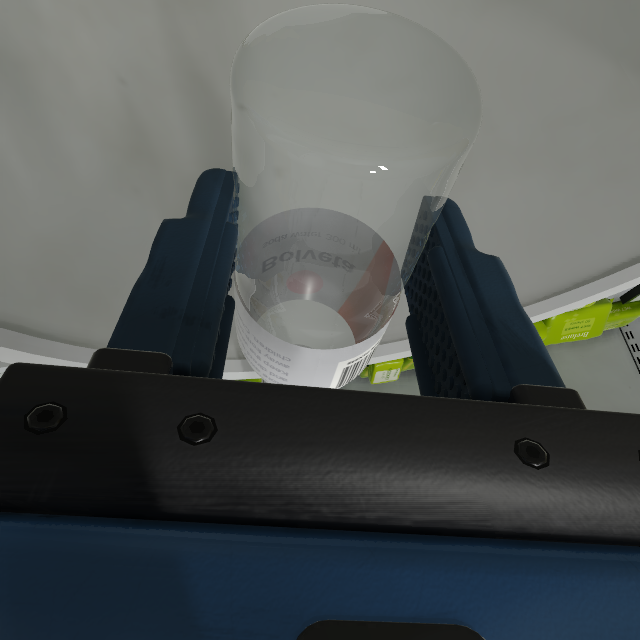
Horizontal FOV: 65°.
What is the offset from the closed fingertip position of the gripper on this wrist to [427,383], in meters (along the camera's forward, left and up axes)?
(-0.032, -0.024, -0.043)

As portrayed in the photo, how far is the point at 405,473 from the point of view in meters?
0.061

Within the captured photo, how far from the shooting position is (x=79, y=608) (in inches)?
1.76

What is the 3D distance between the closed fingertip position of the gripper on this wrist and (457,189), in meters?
0.178

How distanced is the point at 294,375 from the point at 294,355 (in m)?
0.014

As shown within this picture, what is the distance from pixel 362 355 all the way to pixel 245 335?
38mm

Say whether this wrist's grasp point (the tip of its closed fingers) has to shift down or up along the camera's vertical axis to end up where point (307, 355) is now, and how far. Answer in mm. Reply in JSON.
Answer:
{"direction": "down", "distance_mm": 39}

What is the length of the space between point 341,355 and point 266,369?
29mm

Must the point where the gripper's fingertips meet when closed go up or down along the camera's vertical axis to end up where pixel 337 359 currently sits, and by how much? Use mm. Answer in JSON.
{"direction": "down", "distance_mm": 40}

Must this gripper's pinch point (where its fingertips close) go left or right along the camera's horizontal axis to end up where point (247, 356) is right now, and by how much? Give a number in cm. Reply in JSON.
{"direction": "left", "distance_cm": 2.7}

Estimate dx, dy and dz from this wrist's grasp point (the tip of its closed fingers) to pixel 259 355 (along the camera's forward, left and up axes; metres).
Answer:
(0.011, 0.021, -0.040)

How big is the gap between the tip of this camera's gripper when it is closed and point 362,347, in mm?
38

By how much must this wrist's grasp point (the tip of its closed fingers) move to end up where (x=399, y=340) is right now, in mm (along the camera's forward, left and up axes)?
(135, -44, -40)

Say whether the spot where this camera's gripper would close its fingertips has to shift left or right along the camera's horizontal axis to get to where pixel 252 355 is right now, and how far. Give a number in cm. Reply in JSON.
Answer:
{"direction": "left", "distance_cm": 2.4}

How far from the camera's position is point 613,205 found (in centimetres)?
25.5

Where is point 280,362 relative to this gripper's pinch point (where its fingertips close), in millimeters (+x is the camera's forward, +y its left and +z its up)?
(6, 14, -42)

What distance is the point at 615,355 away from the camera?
1.325 meters

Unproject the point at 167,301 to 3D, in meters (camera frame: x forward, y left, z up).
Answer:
(0.093, 0.028, 0.003)

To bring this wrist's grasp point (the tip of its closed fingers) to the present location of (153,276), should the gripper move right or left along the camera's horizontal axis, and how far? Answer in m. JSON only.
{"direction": "left", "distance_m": 0.034}

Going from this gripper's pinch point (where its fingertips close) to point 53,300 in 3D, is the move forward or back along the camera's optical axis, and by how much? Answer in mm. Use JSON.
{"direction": "forward", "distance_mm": 48}
